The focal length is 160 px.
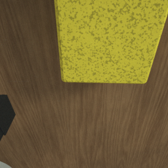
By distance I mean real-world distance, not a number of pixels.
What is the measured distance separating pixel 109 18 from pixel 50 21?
2.25 inches

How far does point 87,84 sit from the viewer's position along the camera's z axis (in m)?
0.16

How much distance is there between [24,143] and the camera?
229 millimetres

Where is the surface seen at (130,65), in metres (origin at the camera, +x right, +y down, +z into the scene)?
(0.031, -0.012, 0.105)

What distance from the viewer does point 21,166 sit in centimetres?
27.0

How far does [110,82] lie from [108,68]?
0.042 feet

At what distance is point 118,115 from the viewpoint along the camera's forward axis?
0.19 metres

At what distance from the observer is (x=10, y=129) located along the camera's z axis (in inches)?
8.27

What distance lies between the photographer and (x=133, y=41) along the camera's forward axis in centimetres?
9.5

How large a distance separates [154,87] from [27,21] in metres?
0.13

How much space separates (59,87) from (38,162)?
162 mm

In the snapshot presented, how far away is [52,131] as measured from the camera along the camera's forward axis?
8.29 inches

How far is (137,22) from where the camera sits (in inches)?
3.49

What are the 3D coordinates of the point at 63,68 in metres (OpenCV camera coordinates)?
(-0.013, -0.010, 0.108)

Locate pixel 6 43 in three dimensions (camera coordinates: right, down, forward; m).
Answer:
(-0.065, -0.034, 0.139)

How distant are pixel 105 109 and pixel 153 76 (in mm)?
64

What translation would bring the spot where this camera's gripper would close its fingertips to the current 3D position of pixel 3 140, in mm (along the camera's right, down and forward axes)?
(-114, 65, 121)

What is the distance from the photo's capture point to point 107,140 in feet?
0.73

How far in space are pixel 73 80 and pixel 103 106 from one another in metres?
0.08
